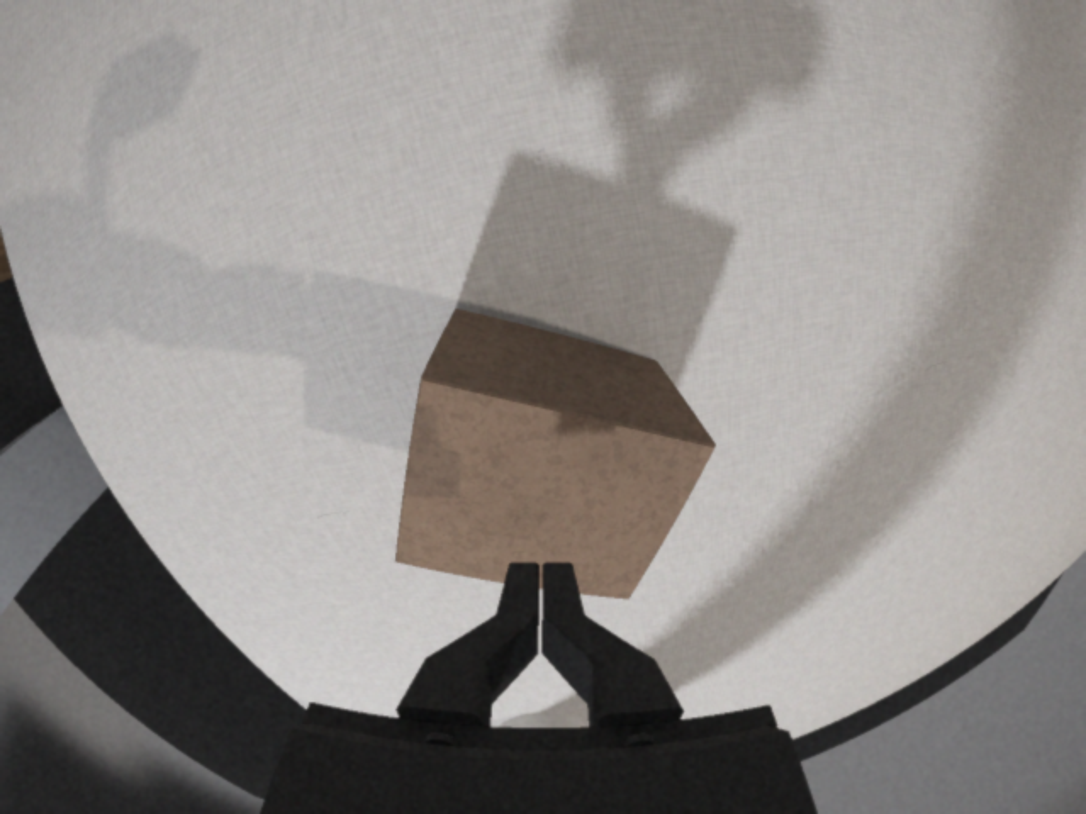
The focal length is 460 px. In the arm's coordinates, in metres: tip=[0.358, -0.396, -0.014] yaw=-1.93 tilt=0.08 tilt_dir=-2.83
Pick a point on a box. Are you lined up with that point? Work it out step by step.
Box: at (545, 457)
Spot straight below the gripper: (535, 498)
Error right in the picture ≈ 0.003 m
Error up in the picture ≈ 0.015 m
Picture right, in the arm's axes = (cos(yaw), sin(yaw)) = (cos(-1.93), sin(-1.93)) = (-0.352, -0.936)
Picture up, in the arm's axes = (-sin(yaw), cos(yaw)) = (0.936, -0.352)
Move = error right × picture right + error up × picture up = 0.003 × (-0.352, -0.936) + 0.015 × (0.936, -0.352) = (0.013, -0.008) m
New position = tip + move = (0.358, -0.396) + (0.013, -0.008) = (0.371, -0.404) m
Distance to move = √(0.013² + (-0.008)²) = 0.015 m
Lined up (within 0.02 m)? 0.015 < 0.02, so yes
